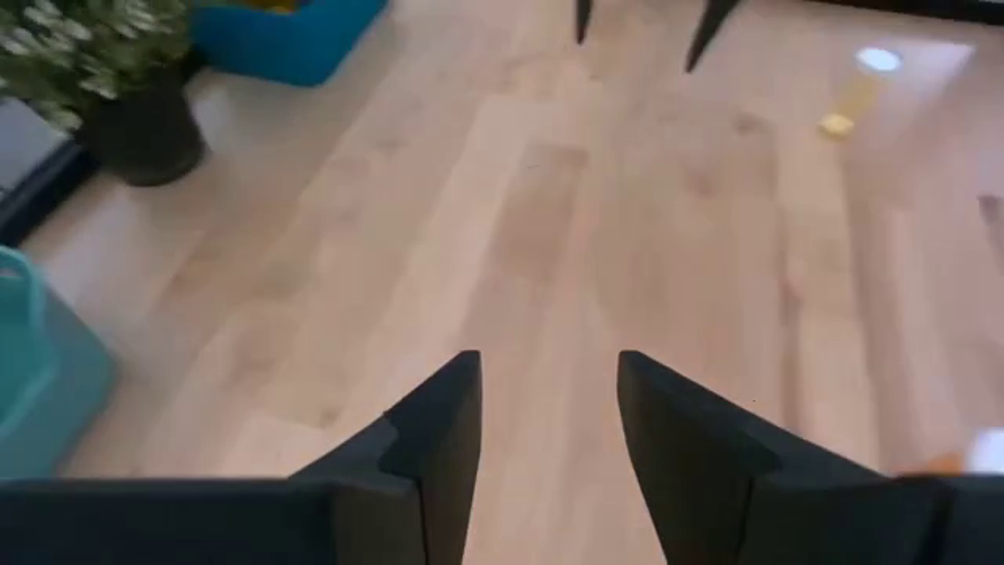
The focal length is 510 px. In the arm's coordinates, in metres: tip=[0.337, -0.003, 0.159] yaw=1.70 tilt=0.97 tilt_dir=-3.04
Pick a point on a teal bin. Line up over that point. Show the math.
Teal bin: pixel (57, 366)
Spot straight below the gripper: (517, 529)
Error right in the picture ≈ -0.215 m
Error up in the picture ≈ 0.058 m
Picture right, in the arm's axes = (cos(yaw), sin(yaw)) = (cos(1.70), sin(1.70)) = (-0.129, 0.992)
Picture up, in the arm's axes = (-sin(yaw), cos(yaw)) = (-0.992, -0.129)
Move = error right × picture right + error up × picture up = -0.215 × (-0.129, 0.992) + 0.058 × (-0.992, -0.129) = (-0.030, -0.221) m
New position = tip + move = (0.337, -0.003) + (-0.030, -0.221) = (0.307, -0.224) m
Length of the move = √((-0.030)² + (-0.221)²) = 0.223 m
Already lined up (within 0.02 m)? 0.223 ≥ 0.02, so no
